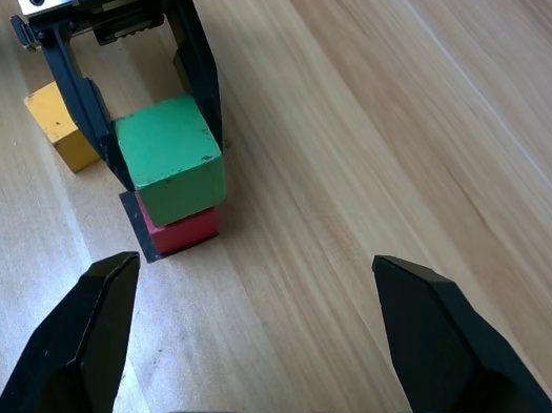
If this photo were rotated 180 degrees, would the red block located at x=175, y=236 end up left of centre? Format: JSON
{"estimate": "no"}
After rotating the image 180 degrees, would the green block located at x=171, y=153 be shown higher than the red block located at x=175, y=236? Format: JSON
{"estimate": "no"}
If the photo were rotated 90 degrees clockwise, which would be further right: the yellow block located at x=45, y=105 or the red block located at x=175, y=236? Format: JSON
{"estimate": "the yellow block"}
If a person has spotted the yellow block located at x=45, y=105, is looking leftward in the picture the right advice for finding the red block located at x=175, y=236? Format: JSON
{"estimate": "no"}
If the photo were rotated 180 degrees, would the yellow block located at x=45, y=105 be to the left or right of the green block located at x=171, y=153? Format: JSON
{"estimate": "right"}
